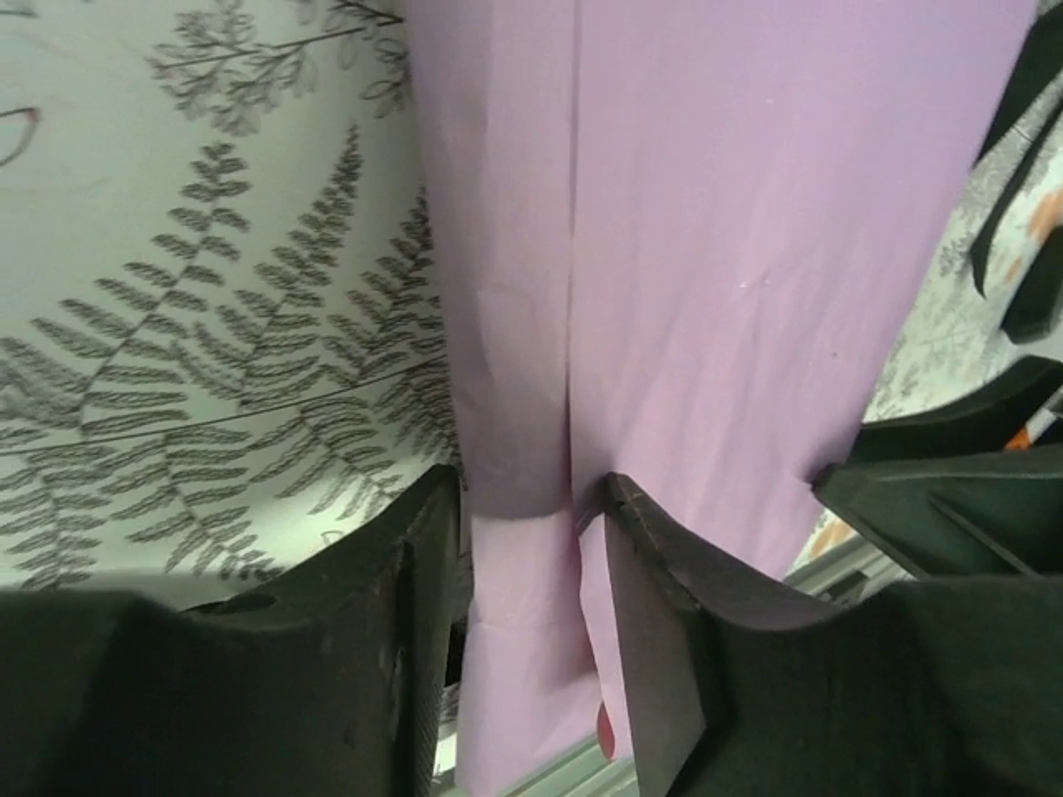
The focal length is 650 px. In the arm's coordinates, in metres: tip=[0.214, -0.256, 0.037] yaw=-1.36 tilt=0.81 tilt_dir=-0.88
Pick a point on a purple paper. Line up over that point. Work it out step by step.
Purple paper: at (748, 248)
Going straight down, the gripper lands at: (525, 478)
Offset right in the image ≈ 0.090 m
Offset up in the image ≈ 0.034 m
Image right, in the arm's axes = (cos(yaw), sin(yaw)) = (cos(-1.36), sin(-1.36)) = (0.209, -0.978)
Image up, in the arm's axes = (-sin(yaw), cos(yaw)) = (0.978, 0.209)
Move = offset right × image right + offset up × image up = 0.090 × (0.209, -0.978) + 0.034 × (0.978, 0.209) = (0.052, -0.081) m
Goal = tip + move = (0.214, -0.256) + (0.052, -0.081) = (0.266, -0.337) m
Length of the move = √(0.052² + (-0.081)²) = 0.096 m
Lined up to begin with (within 0.02 m)? 0.096 ≥ 0.02, so no
